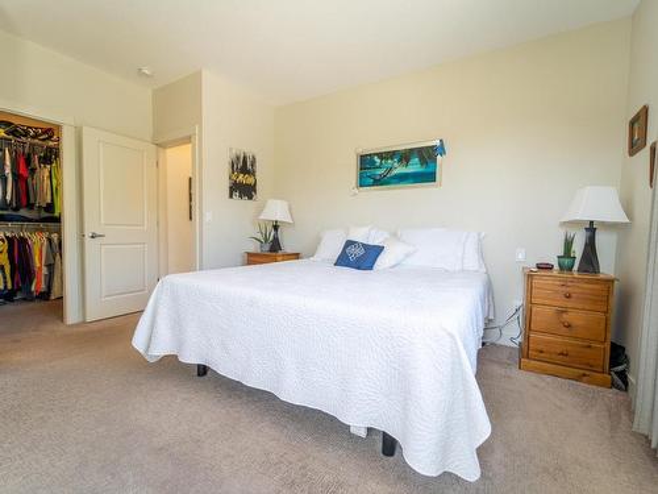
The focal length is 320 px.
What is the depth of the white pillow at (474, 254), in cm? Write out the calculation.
Edges: (474, 231), (474, 271)
True size ≈ 33.6 cm
Size in the image = 271 − 231 = 40 px
Depth = focal length × true size / size in the image = 320 × 33.6 / 40 = 268.8 cm
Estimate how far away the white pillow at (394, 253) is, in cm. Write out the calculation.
Edges: (394, 236), (377, 269)
True size ≈ 31.8 cm
Size in the image = √((394 − 377)² + (269 − 236)²) = 37 px
Depth = focal length × true size / size in the image = 320 × 31.8 / 37 = 275.0 cm
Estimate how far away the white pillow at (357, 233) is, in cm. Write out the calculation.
Edges: (347, 234), (370, 234)
True size ≈ 22.0 cm
Size in the image = 370 − 347 = 23 px
Depth = focal length × true size / size in the image = 320 × 22.0 / 23 = 306.1 cm
